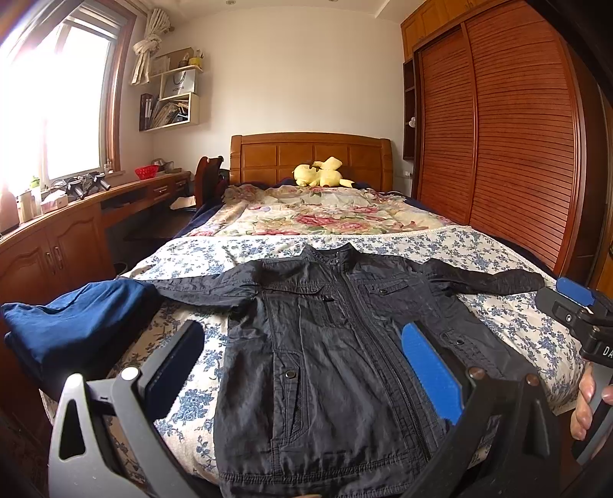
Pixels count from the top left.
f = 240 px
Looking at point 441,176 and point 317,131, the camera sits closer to point 441,176.
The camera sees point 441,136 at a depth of 4.3 feet.
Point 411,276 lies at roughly 2.0 feet from the camera.
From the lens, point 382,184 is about 6.7 feet away.
